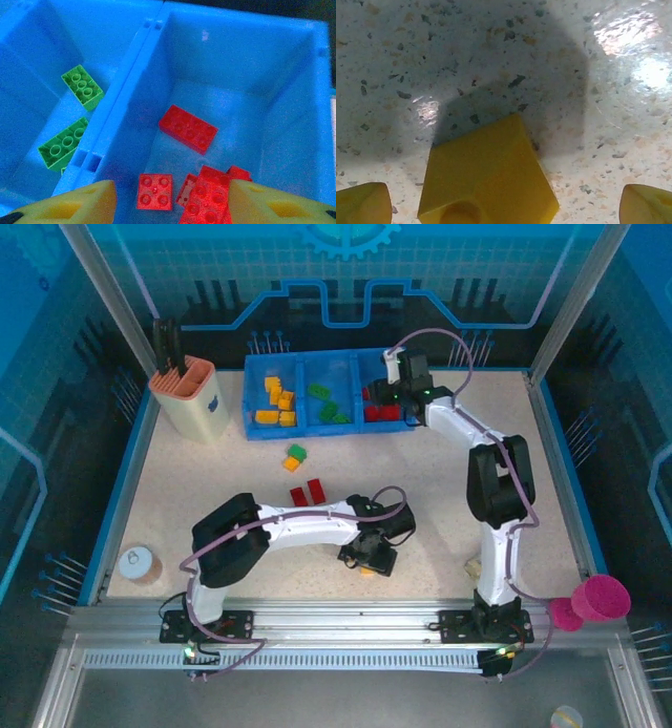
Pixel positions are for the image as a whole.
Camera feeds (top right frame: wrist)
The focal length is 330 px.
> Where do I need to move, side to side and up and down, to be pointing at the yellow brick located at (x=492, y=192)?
Left by 0.1 inches and up by 0.4 inches
